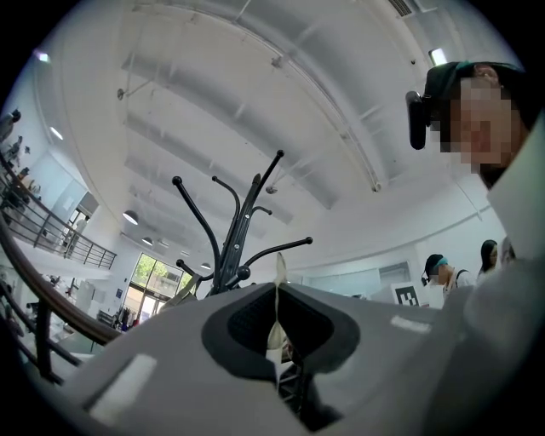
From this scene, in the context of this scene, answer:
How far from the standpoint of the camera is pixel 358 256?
2149 millimetres

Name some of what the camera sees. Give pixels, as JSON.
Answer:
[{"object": "strap", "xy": [278, 275]}]

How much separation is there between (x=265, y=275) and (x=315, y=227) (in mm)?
2337

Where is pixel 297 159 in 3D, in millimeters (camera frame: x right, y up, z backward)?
(454, 1169, -2385)

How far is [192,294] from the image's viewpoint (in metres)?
0.226

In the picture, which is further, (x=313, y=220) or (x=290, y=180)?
(x=313, y=220)

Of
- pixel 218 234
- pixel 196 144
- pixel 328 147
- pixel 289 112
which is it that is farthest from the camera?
pixel 218 234

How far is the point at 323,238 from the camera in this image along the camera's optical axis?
9.706ft

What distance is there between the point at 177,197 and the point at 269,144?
3371 mm

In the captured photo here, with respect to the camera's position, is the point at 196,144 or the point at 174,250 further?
the point at 174,250

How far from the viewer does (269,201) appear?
3.492 meters

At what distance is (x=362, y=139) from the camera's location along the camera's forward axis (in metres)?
1.605

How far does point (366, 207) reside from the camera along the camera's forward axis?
2.426 metres

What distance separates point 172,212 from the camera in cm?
392.8

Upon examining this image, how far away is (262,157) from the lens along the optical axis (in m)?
2.413

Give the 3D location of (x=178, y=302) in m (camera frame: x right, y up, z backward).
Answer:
(-0.193, -0.169, -0.195)

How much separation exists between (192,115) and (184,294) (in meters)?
2.920

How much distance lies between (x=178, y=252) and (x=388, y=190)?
7.719m
